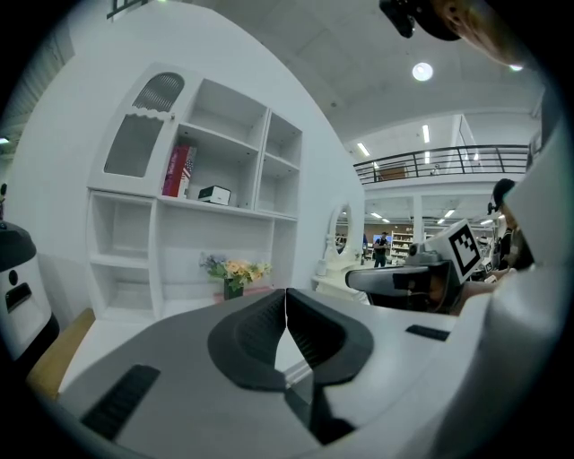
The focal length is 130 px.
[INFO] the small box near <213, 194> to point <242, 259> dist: 48.8 centimetres
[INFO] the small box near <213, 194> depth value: 51.6 centimetres
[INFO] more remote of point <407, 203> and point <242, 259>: Point <407, 203>
